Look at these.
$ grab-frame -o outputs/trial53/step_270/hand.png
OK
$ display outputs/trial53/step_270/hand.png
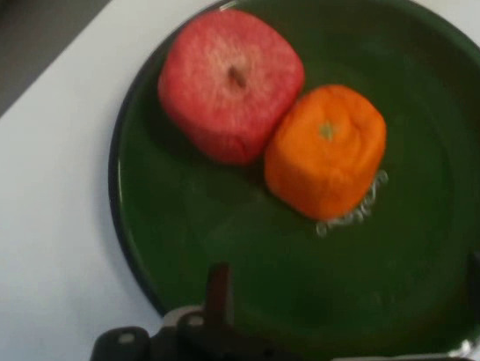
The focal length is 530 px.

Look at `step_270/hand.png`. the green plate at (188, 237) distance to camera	28.3 centimetres
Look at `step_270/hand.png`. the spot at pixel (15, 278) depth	27.8 centimetres
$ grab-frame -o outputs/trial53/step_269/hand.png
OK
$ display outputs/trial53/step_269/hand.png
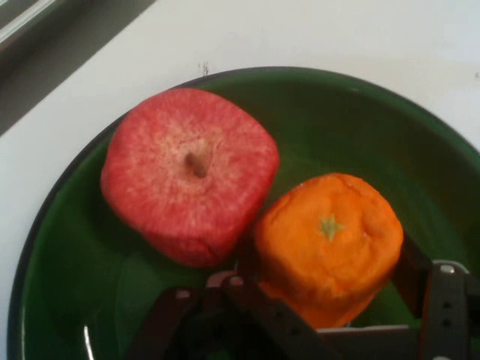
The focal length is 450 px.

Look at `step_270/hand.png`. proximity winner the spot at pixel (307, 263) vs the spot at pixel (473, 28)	the spot at pixel (307, 263)
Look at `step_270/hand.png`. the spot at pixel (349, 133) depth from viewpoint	25.5 centimetres
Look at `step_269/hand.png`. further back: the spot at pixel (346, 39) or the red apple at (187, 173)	the spot at pixel (346, 39)
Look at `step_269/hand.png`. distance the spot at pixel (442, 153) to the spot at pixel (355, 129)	4.3 centimetres
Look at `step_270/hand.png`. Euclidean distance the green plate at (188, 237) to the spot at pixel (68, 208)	6.7 centimetres
